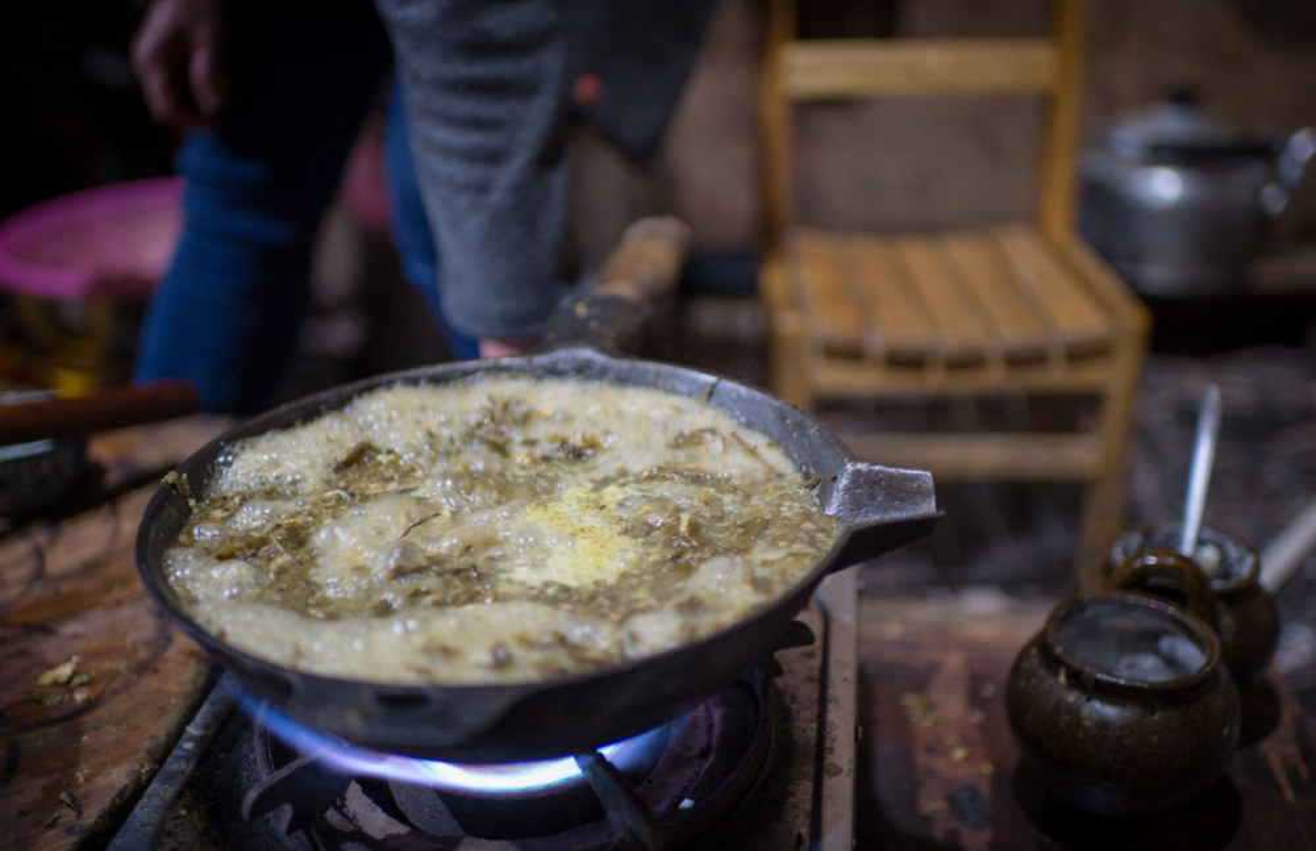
Query: Need to know how long the pot lid at 1182,133 is before moving on. I need it in millimeters. Number only.
Result: 177
Query: The food in pan at 492,530 or the metal rod at 1200,468: which one is farther away from the camera?
Result: metal rod
Query: How long is the food in pan at 492,530? I need it in millimeters. Number only.
Result: 282
Query: I'm curious how wide the small bowl at 1124,704 is. I need it in millimeters. Number only.
Result: 105
Query: From where the camera stands, is the small bowl at 1124,704 or the pot lid at 1182,133 closer?
Result: small bowl
